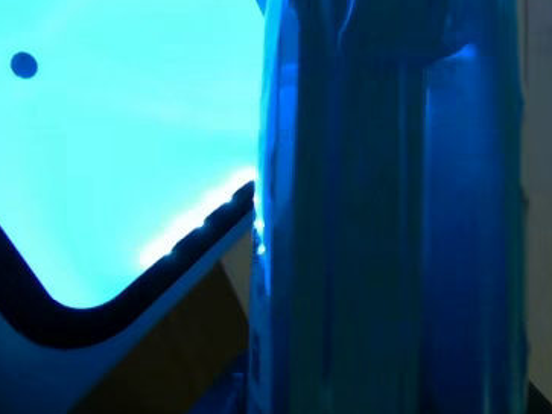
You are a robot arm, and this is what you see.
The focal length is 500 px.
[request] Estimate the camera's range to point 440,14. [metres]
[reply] 0.062 metres
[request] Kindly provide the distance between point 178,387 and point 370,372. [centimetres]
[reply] 18.8 centimetres
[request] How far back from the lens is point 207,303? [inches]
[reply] 10.1 inches
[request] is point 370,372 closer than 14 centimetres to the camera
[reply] yes
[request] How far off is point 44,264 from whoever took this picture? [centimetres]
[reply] 8.0 centimetres
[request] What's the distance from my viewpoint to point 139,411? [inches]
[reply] 8.1 inches
